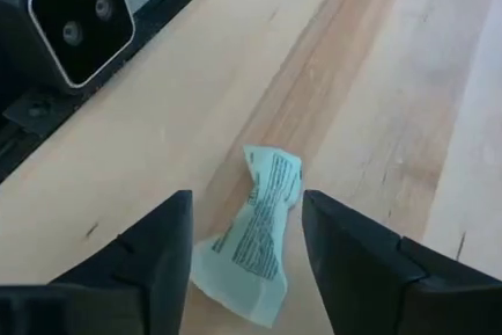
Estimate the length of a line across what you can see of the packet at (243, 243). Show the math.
Real size ≈ 5.6 cm
Endpoints: (233, 311), (259, 146)
Apparent size = √((259 − 233)² + (311 − 146)²) = 167 px
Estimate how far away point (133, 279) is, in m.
0.06
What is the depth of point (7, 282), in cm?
11.8
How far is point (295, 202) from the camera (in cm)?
13.1
